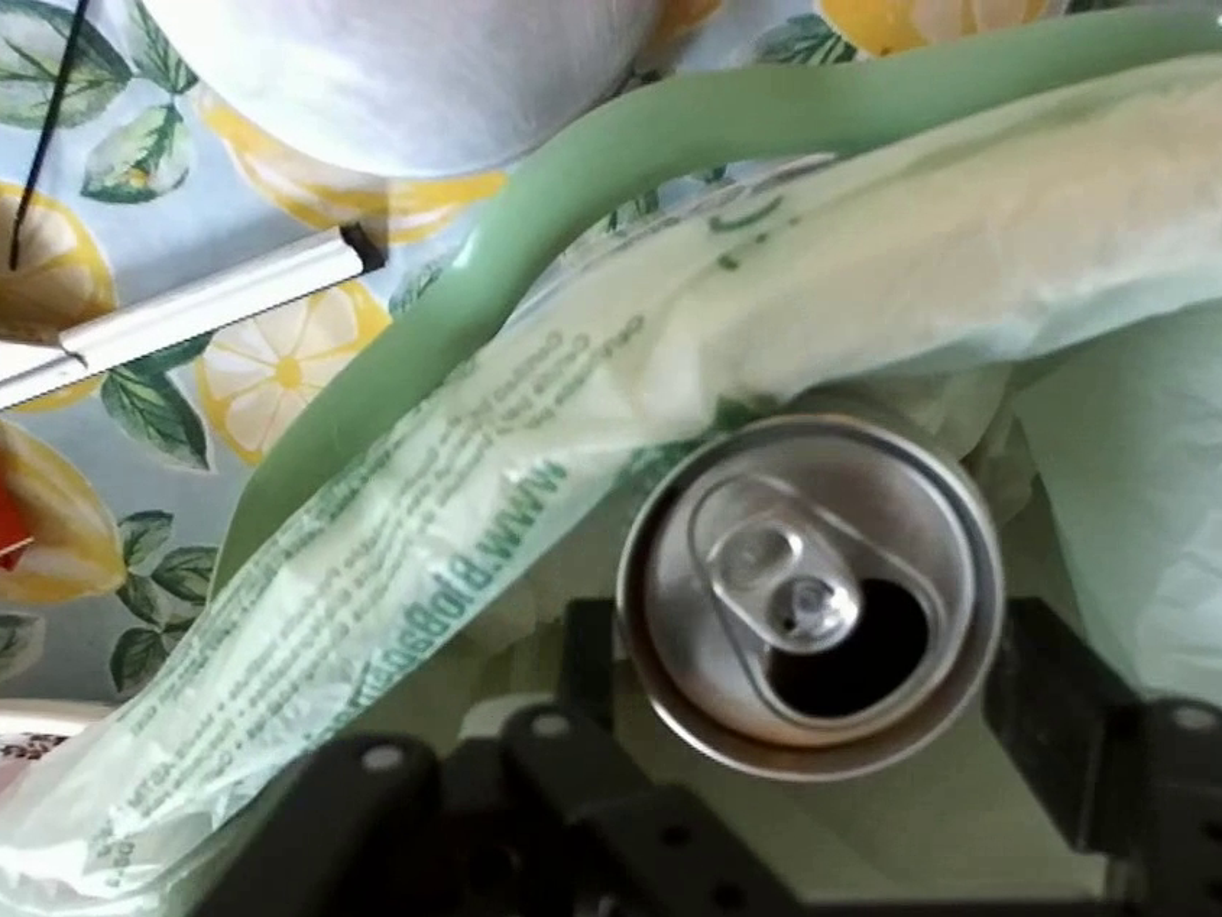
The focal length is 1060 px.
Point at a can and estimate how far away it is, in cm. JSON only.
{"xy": [812, 598], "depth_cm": 15.2}
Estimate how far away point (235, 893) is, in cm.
9.4
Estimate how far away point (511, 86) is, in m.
0.298
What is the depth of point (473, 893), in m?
0.116
